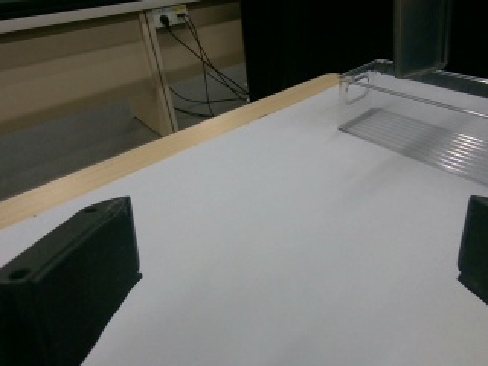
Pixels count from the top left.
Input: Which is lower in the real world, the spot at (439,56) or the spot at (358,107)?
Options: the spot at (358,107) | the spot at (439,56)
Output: the spot at (358,107)
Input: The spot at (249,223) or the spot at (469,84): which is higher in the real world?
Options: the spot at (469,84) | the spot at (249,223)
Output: the spot at (469,84)
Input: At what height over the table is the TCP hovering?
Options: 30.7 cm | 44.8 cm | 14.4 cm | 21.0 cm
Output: 14.4 cm
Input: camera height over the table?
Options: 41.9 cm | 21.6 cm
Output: 21.6 cm
